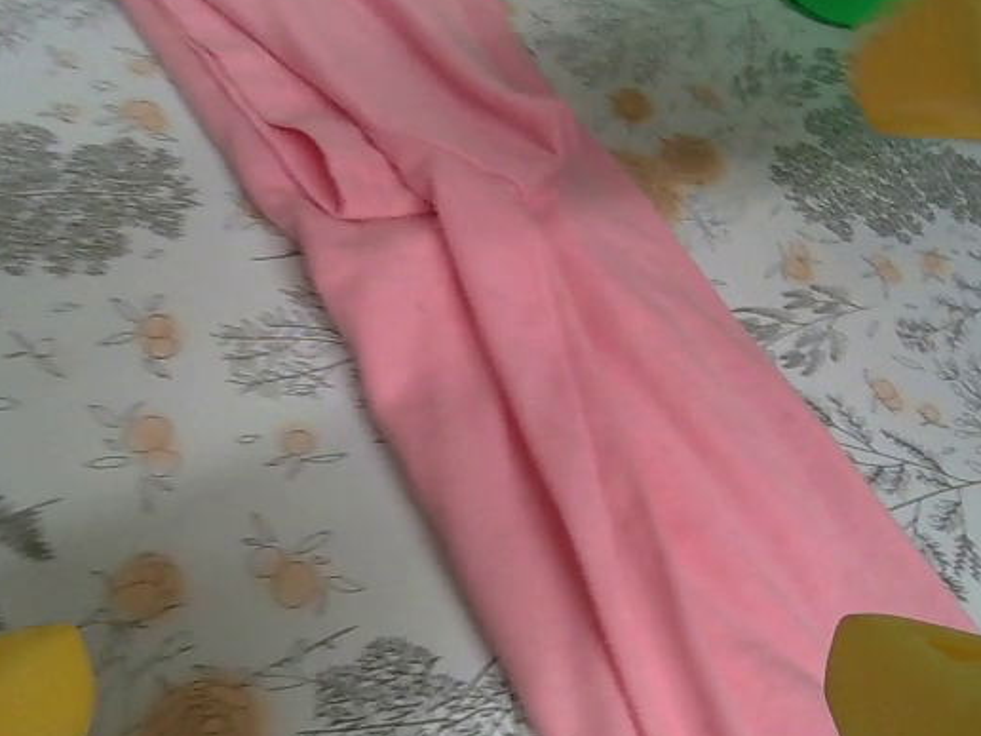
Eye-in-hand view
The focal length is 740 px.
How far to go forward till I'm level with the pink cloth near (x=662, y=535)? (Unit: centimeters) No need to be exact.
11 cm.
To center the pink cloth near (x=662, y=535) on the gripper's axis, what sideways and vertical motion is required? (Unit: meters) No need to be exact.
It's 0.06 m right and 0.07 m down.
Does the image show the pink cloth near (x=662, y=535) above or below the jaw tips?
The pink cloth near (x=662, y=535) appears above the jaw tips in the image.
